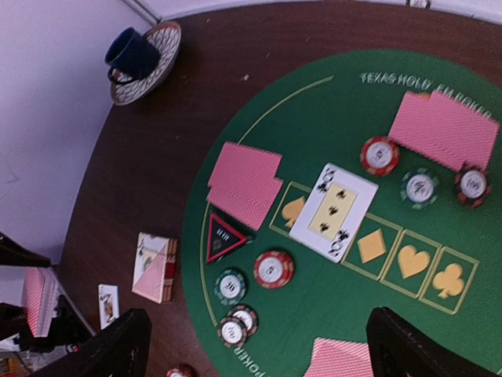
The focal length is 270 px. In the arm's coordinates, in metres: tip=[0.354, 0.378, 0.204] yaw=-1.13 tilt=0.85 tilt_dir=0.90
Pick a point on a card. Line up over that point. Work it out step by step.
Card: at (328, 221)
Spot straight below the gripper: (340, 291)
Gap right in the picture ≈ -0.007 m
Gap up in the picture ≈ 0.073 m
Picture right, in the arm's axes = (cos(yaw), sin(yaw)) = (cos(-1.13), sin(-1.13)) = (0.427, -0.904)
Picture up, in the arm's axes = (-sin(yaw), cos(yaw)) = (0.904, 0.427)
Move = gap right × picture right + gap up × picture up = -0.007 × (0.427, -0.904) + 0.073 × (0.904, 0.427) = (0.063, 0.037) m
New position = tip + move = (0.354, 0.378) + (0.063, 0.037) = (0.417, 0.415) m
Length of the move = √(0.063² + 0.037²) = 0.073 m
Lined up before the move (within 0.02 m)? 0.073 ≥ 0.02, so no
